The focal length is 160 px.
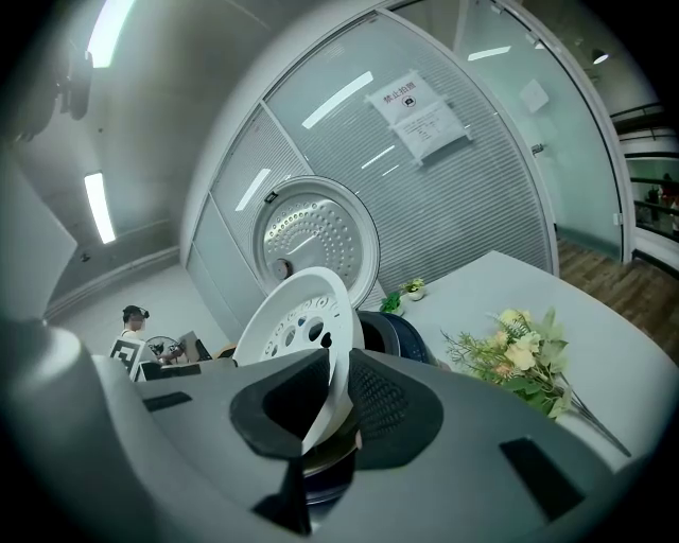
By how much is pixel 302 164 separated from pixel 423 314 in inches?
41.91

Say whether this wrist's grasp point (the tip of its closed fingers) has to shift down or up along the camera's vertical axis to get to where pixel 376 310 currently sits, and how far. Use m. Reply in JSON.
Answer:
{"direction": "down", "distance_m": 0.128}

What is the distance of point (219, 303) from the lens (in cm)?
226.7

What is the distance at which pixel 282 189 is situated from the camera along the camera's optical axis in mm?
264

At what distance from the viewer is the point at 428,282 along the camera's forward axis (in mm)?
888

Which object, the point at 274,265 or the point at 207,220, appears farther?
the point at 207,220

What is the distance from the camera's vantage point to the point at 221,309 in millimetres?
2315

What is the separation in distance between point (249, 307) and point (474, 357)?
2.115 metres

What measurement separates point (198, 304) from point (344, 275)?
3643mm

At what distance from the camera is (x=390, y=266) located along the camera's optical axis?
948 mm

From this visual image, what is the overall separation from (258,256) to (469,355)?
0.439 m

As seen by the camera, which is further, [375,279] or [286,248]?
[286,248]

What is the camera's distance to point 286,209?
0.931ft

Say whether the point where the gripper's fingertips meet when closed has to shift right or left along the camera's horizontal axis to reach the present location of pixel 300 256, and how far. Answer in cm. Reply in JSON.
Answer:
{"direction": "left", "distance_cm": 6.3}

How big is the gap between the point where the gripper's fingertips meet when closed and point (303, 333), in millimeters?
72

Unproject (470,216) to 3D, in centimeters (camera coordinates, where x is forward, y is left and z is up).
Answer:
(67.0, -69.4, 28.2)

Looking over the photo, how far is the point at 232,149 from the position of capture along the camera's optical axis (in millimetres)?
1093

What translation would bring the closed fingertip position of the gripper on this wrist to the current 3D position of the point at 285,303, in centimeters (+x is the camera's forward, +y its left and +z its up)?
(10.5, 6.4, 0.8)

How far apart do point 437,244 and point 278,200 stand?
2.757 ft

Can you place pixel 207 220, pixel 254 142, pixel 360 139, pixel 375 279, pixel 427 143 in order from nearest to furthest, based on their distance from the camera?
pixel 375 279
pixel 427 143
pixel 360 139
pixel 254 142
pixel 207 220

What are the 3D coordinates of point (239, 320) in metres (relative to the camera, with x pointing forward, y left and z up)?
(2.136, 1.474, -0.753)

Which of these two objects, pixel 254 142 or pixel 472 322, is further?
pixel 254 142

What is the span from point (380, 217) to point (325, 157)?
0.500 metres

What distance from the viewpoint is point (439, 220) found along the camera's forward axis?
0.745 meters

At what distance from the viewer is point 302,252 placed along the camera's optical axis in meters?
0.297

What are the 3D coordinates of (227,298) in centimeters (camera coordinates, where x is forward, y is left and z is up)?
(203.7, 158.5, -40.1)

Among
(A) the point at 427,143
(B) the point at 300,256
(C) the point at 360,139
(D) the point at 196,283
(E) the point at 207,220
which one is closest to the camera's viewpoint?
(B) the point at 300,256
